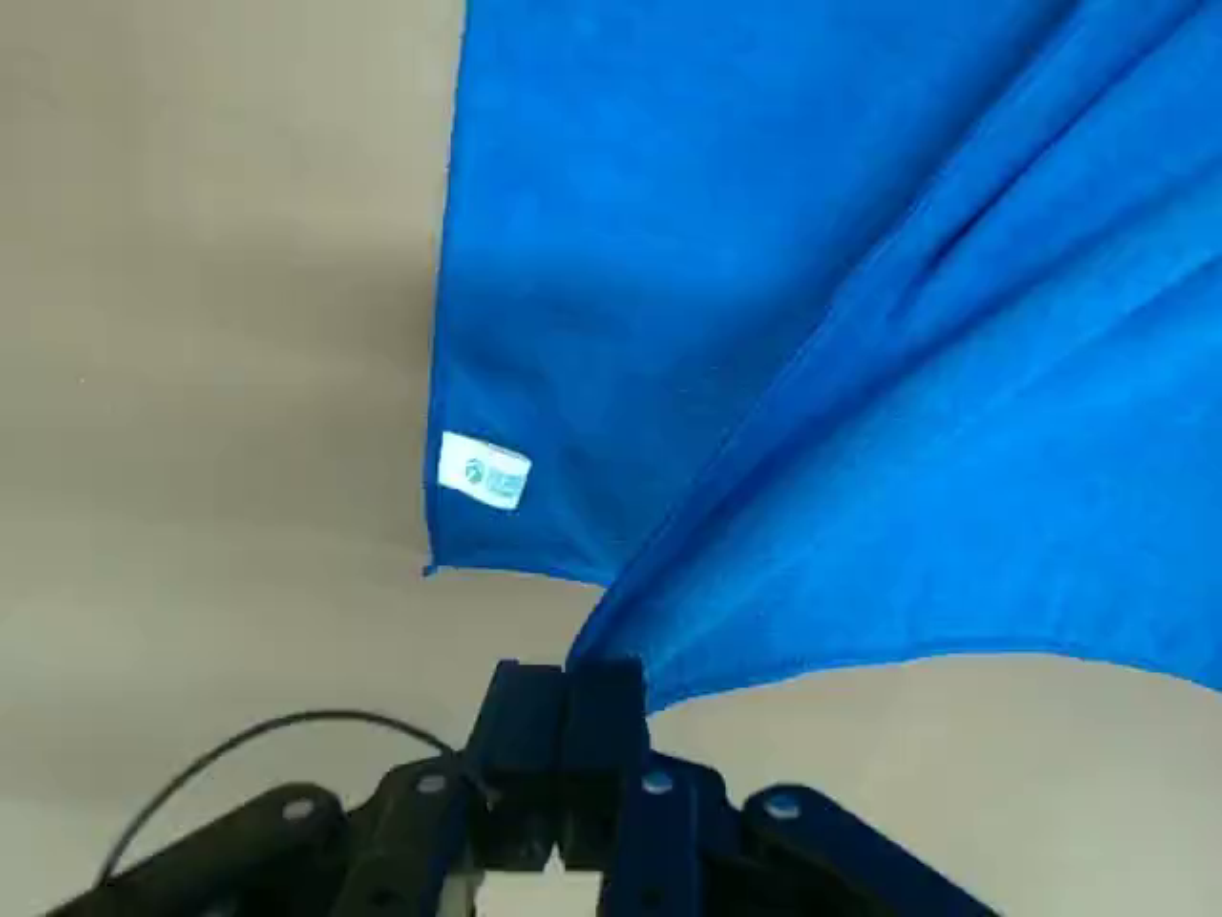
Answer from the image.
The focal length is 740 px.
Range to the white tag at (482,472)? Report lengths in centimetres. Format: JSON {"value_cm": 28.2}
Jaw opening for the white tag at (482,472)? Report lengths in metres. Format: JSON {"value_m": 0.022}
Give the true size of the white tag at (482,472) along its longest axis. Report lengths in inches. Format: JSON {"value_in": 1.3}
